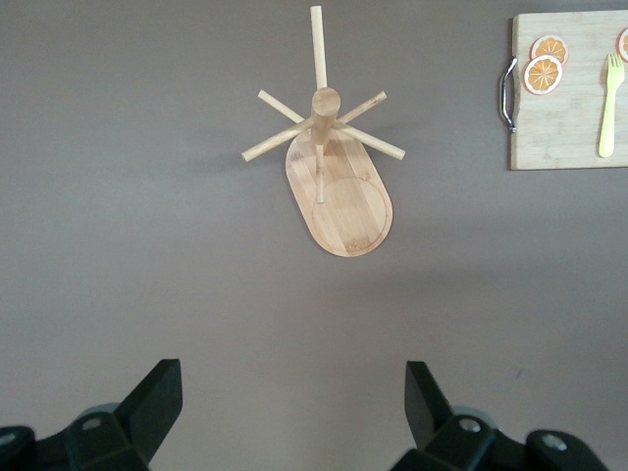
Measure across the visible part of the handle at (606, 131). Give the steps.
Real span ≈ 10.1 cm
Edges: (606, 156), (607, 91)
Span in the image = √((607 − 606)² + (156 − 91)²) = 65 px
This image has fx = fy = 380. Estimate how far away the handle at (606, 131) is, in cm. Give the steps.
Depth = focal length × real span / span in the image = 380 × 10.1 / 65 = 59.0 cm
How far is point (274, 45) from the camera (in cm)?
59.2
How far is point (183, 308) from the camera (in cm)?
62.9
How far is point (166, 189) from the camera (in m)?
0.608
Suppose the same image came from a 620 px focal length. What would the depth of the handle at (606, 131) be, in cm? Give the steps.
Depth = focal length × real span / span in the image = 620 × 10.1 / 65 = 96.3 cm
